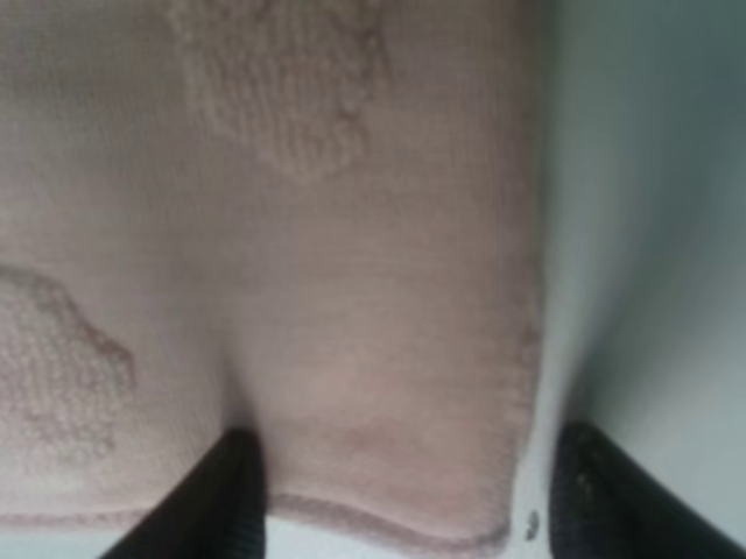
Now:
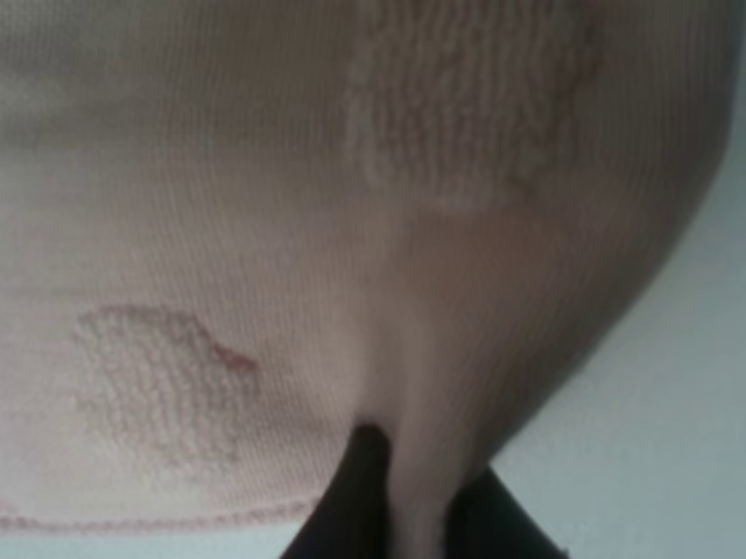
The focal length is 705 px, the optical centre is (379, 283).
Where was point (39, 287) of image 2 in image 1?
out of view
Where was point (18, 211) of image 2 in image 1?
out of view
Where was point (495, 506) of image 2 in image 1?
on the gripper
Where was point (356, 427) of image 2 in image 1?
moved
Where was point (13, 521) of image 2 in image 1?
out of view
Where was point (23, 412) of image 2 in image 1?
out of view
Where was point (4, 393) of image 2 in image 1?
out of view
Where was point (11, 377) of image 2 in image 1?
out of view
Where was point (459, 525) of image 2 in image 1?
on the gripper
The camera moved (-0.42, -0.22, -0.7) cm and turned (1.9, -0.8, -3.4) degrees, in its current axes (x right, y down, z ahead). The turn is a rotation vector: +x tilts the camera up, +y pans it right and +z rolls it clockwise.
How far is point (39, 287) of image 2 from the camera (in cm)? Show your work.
Same point in image 1: out of view, so can't triangulate
Estimated depth ≈ 11.2 cm
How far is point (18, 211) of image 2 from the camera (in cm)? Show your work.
Same point in image 1: out of view, so can't triangulate
Estimated depth ≈ 10.8 cm
